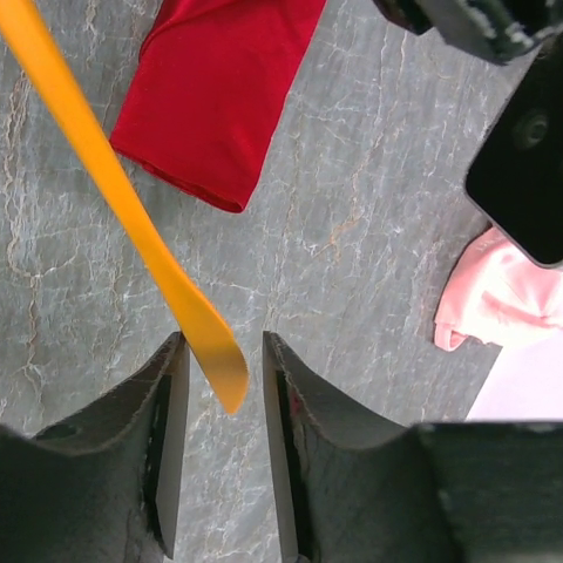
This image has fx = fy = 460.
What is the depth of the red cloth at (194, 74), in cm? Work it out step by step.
Actual span: about 8.5 cm
Edge pixels: (140, 54), (281, 107)
Span in the image = sqrt((281 - 140)^2 + (107 - 54)^2) = 151 px
Distance = focal length * actual span / span in the image = 460 * 8.5 / 151 = 25.9 cm
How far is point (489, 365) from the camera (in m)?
0.611
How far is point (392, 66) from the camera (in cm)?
33.9
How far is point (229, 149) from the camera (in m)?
0.254
